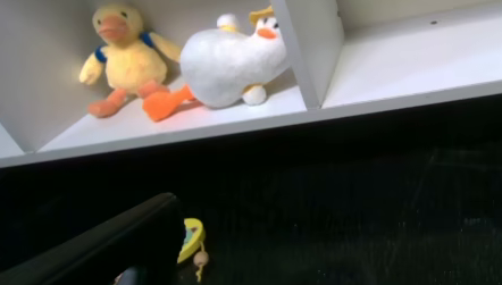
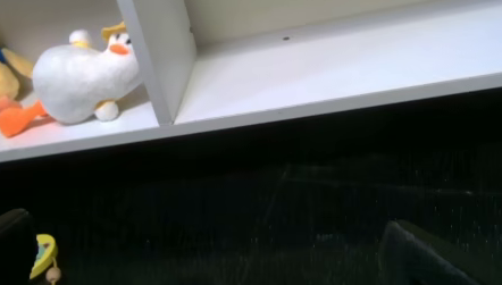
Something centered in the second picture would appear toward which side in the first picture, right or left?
Right
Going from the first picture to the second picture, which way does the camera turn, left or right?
Right
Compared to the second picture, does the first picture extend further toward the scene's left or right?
Left
